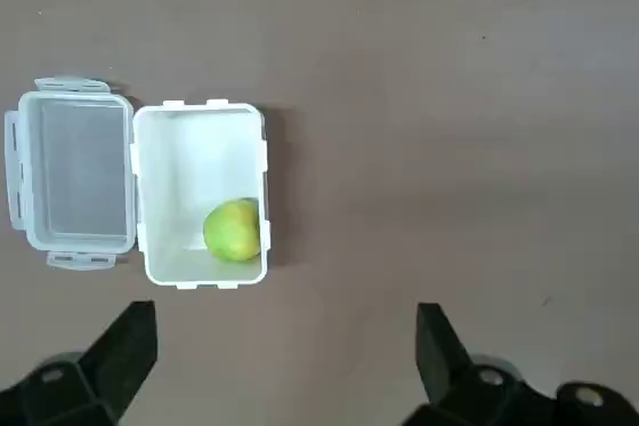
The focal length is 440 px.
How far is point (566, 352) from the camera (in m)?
0.66
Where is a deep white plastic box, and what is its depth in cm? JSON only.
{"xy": [199, 195], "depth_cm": 62.8}
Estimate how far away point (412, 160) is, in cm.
61.9
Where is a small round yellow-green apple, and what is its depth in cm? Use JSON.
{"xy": [233, 230], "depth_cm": 56.7}
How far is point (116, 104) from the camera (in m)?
0.61
